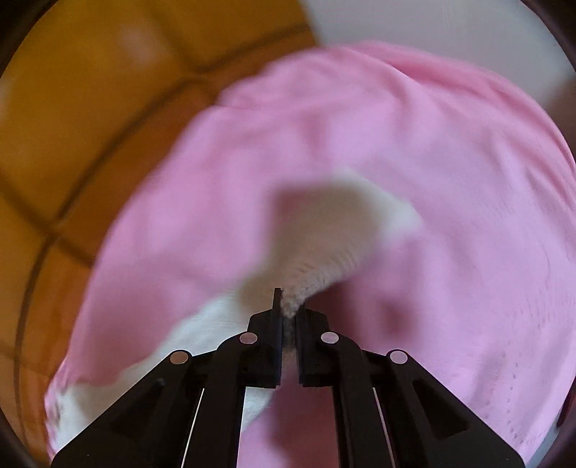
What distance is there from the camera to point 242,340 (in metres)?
0.082

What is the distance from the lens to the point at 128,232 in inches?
9.88

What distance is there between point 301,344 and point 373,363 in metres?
0.030

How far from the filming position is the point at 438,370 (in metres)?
0.093

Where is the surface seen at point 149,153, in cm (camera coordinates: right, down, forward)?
(-24.1, -15.3, 31.1)

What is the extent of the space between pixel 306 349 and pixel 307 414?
7.7 cm

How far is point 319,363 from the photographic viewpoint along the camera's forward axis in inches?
2.89

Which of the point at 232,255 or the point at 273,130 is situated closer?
the point at 232,255

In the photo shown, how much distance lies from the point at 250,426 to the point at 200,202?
21.8cm

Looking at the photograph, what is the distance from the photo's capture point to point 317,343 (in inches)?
3.20

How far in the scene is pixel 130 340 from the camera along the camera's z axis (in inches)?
7.60

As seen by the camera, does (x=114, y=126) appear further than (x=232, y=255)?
Yes

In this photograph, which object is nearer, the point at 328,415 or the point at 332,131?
the point at 328,415

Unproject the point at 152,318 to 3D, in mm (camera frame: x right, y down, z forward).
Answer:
(-145, 81, 196)

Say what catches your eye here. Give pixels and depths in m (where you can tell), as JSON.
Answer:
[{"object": "pink sheet", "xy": [432, 143], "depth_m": 0.169}, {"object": "pale wall", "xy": [432, 21]}]

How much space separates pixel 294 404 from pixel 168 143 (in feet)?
1.357

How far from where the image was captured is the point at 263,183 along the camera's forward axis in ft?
0.665

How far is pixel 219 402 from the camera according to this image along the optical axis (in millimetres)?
50
